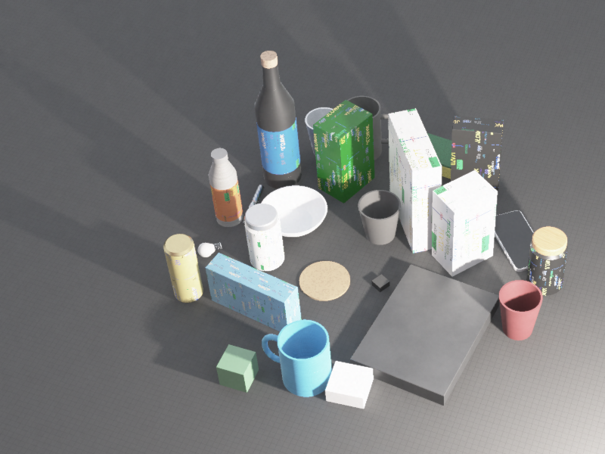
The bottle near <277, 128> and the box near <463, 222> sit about 0.41 m from each other.
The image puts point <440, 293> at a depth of 2.00 m.
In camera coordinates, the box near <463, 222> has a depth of 1.98 m.
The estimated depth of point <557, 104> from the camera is 2.37 m.
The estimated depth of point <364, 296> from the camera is 2.05 m.
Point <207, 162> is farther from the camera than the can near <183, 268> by 0.33 m.
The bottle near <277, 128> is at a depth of 2.14 m.
